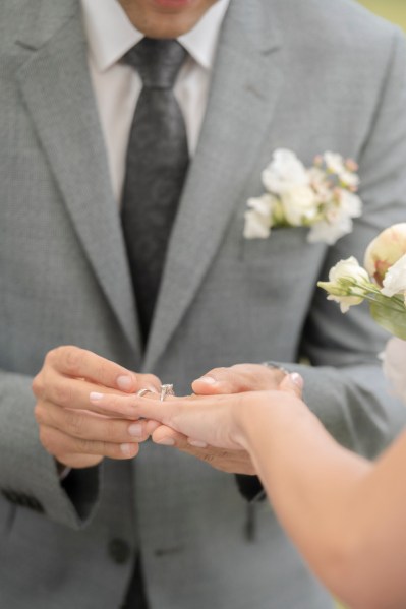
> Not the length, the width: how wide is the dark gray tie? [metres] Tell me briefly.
I'd estimate 0.07 meters.
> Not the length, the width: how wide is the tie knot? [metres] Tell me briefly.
I'd estimate 0.05 meters.
